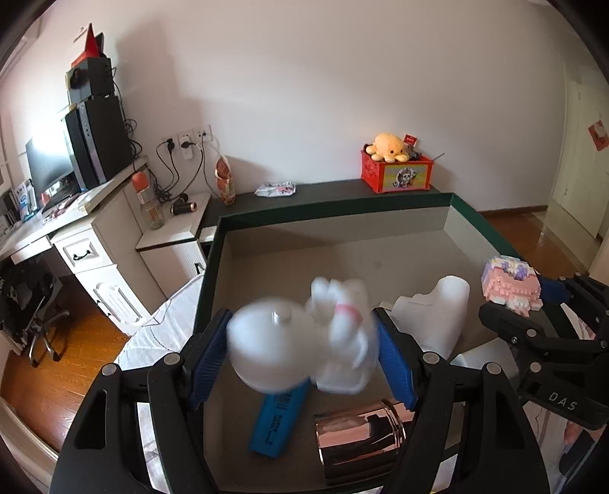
(1) At what distance from the camera does pixel (388, 170) appear? A rough figure will do. Reply in plain English.
Solution: I'd say 97 cm.
(2) Determine whether pixel (476, 344) or pixel (455, 97) is closer to the camera. Reply in plain English.
Solution: Looks like pixel (476, 344).
(3) When you look at this photo, can you tell me which of the two, pixel (432, 230) or pixel (365, 170), is positioned farther away from the camera that took it? Reply in plain English.
Solution: That would be pixel (365, 170).
(4) From the camera, how far is pixel (188, 171)? A rough figure will do. Reply in plain English.
Solution: Approximately 102 cm.
(5) How far away does pixel (365, 131) sit from the point where this was shot? A rough figure will do. Reply in plain English.
Solution: Somewhere near 104 cm.
(6) Using depth, how far is pixel (365, 131) from pixel (476, 344)? A rough figure will do. Reply in plain English.
Solution: About 114 cm, straight-line.
